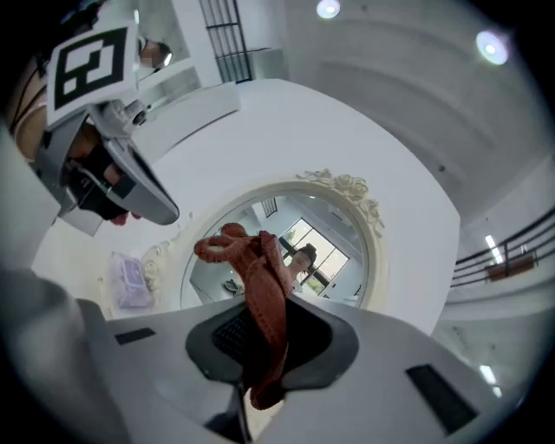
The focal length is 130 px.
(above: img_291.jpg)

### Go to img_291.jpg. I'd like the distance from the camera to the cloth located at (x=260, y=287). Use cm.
6.7

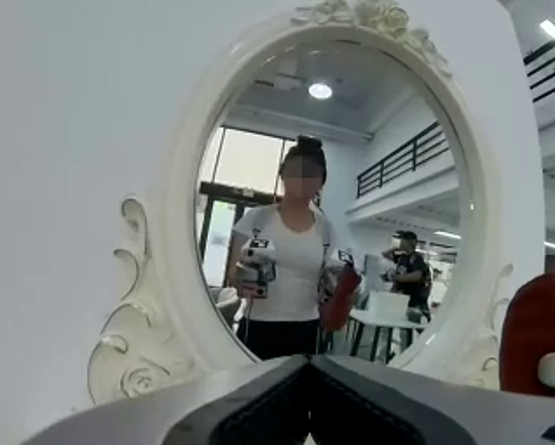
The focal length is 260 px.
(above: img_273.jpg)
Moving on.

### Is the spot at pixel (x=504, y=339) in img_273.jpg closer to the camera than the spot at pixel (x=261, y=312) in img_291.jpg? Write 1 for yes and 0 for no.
0

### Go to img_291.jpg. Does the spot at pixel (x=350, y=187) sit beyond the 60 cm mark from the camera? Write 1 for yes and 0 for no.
0

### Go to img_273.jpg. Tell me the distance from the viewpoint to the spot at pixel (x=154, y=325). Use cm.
30.0

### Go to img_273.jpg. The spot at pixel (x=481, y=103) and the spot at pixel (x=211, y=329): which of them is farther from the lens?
spot at pixel (x=481, y=103)

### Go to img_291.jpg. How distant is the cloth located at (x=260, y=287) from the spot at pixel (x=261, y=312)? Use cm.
1.4

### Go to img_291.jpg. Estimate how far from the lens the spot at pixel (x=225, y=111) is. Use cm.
84.7

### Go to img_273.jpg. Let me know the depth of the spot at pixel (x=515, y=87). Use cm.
47.2

